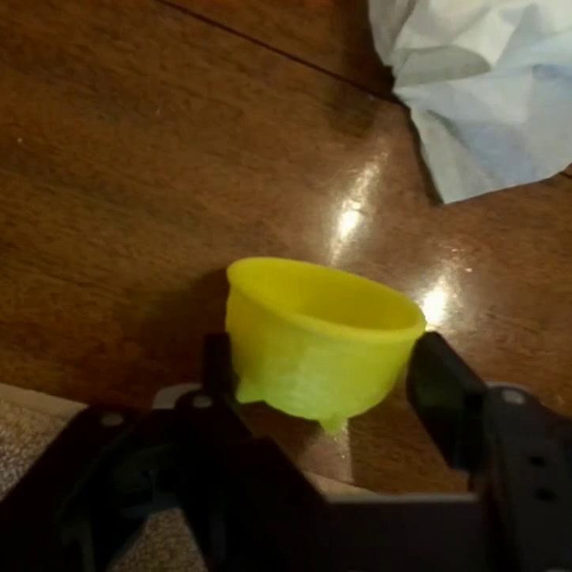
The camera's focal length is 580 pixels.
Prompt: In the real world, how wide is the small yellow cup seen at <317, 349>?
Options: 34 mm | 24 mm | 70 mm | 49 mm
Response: 49 mm

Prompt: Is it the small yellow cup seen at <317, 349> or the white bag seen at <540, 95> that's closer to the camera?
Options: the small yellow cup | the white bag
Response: the small yellow cup

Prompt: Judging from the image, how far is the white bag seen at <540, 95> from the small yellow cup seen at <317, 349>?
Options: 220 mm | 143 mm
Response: 143 mm

